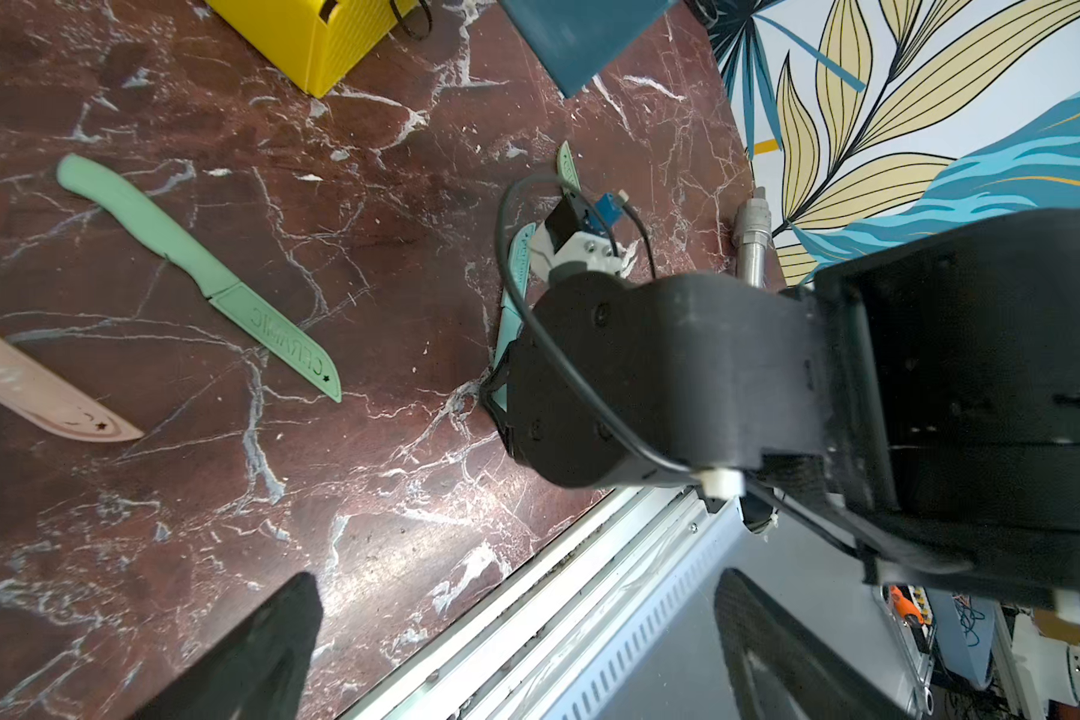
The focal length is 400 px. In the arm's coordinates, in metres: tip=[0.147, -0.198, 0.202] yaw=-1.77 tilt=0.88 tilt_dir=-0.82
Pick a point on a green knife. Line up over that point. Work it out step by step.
Green knife: at (86, 178)
Where the gripper would land: (340, 502)
Offset right in the image ≈ -0.133 m
Offset up in the image ≈ 0.156 m
Image right, in the arm's axes = (cos(yaw), sin(yaw)) = (cos(-1.77), sin(-1.77)) = (-0.198, -0.980)
Image up, in the arm's axes = (-sin(yaw), cos(yaw)) = (0.980, -0.198)
Move = offset right * image right + offset up * image up = -0.133 * (-0.198, -0.980) + 0.156 * (0.980, -0.198) = (0.179, 0.099) m
Goal = tip + move = (0.147, -0.198) + (0.179, 0.099) = (0.326, -0.099) m
Length of the move = sqrt(0.179^2 + 0.099^2) = 0.205 m
Lined up already (within 0.02 m)? 0.205 >= 0.02, so no
